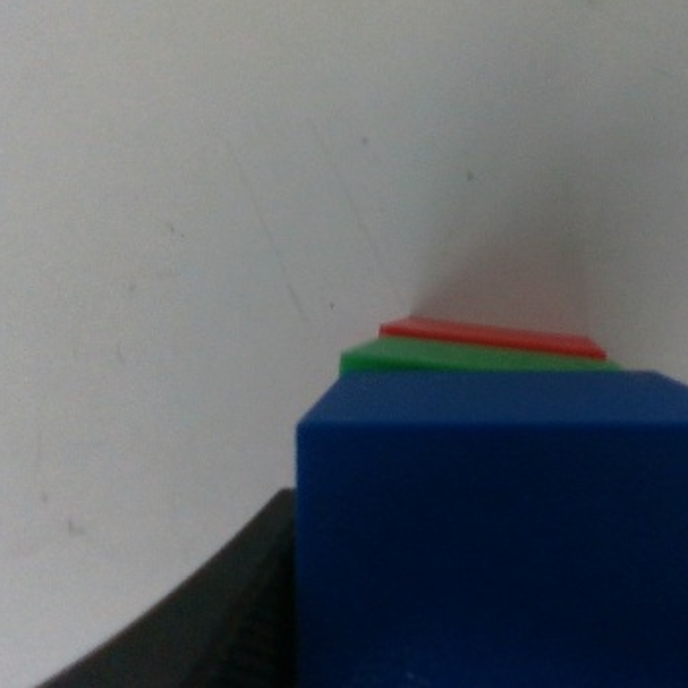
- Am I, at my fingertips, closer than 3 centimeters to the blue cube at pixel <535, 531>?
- yes
